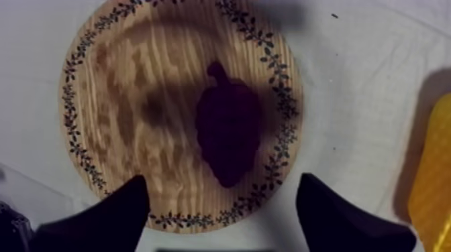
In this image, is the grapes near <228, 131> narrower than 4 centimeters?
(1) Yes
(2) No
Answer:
2
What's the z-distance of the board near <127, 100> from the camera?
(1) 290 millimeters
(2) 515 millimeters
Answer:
1
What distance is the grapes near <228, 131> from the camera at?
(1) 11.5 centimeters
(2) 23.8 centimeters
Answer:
2
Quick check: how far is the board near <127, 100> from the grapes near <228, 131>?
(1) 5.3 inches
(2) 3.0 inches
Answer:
1
